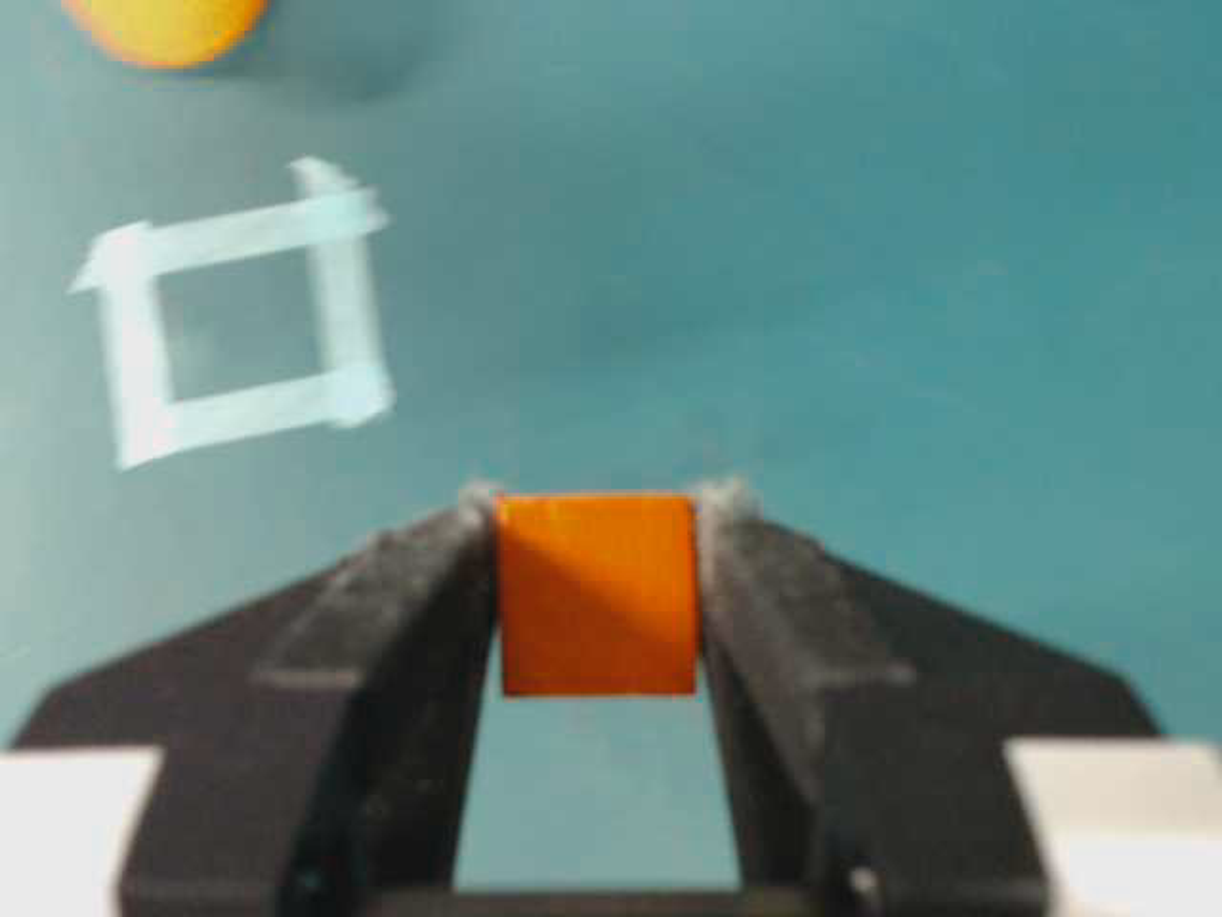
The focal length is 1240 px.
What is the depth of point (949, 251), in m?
0.316
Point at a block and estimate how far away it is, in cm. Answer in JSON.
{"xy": [596, 595], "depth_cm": 14.9}
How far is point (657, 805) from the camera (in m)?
0.296
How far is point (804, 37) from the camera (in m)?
0.322
